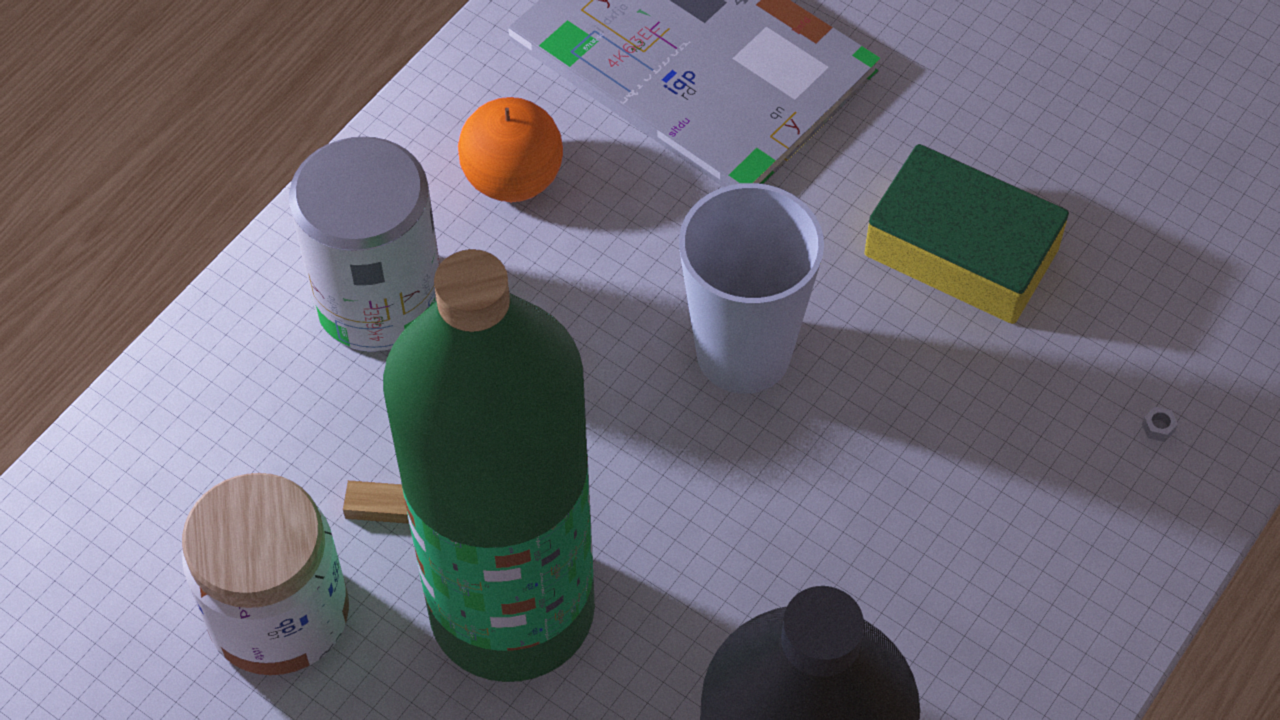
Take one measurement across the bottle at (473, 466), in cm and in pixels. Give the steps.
Physical span: about 8.5 cm
Edges: (399, 470), (587, 460)
Apparent span = sqrt((587 - 399)^2 + (470 - 460)^2) = 188 px
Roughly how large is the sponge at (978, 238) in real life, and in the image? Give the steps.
Physical span: about 10.1 cm
Edges: (884, 194), (1046, 270)
Apparent span = sqrt((1046 - 884)^2 + (270 - 194)^2) = 179 px
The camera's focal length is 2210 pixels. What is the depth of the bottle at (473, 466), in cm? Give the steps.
Depth = focal length * physical span / apparent span = 2210 * 8.5 / 188 = 99.9 cm
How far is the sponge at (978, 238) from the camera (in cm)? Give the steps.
Depth = focal length * physical span / apparent span = 2210 * 10.1 / 179 = 124.7 cm
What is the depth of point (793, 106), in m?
1.321
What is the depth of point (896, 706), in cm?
86.5
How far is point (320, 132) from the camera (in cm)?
236.0
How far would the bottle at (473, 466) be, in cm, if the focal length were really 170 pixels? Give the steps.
Depth = focal length * physical span / apparent span = 170 * 8.5 / 188 = 7.7 cm
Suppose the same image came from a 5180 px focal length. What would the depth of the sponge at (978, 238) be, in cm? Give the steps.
Depth = focal length * physical span / apparent span = 5180 * 10.1 / 179 = 292.3 cm
